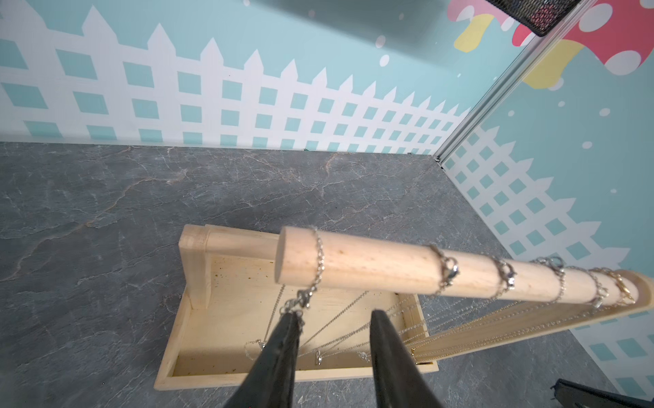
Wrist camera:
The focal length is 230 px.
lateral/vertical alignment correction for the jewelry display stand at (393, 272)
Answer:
22 mm right, then 30 mm up
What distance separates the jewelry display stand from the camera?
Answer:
79 mm
